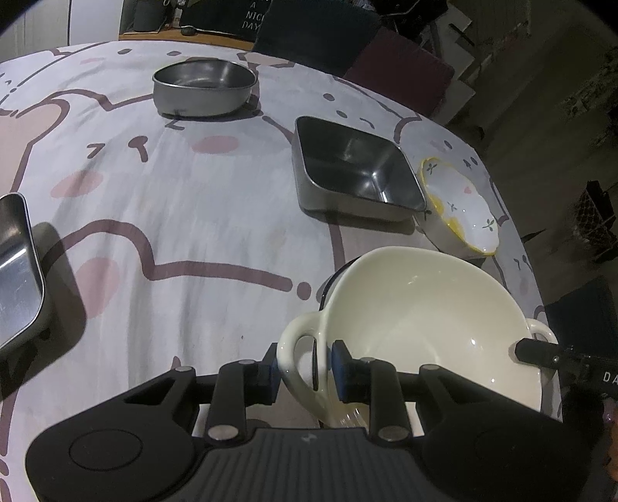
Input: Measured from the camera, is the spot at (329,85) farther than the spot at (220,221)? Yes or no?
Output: yes
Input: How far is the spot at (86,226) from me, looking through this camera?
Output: around 6.9 in
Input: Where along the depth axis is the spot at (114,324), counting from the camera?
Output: around 6.3 in
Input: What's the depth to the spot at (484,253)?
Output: around 11.5 in
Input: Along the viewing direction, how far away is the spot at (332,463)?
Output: around 2.0 in
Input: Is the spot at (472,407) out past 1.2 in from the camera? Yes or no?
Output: yes
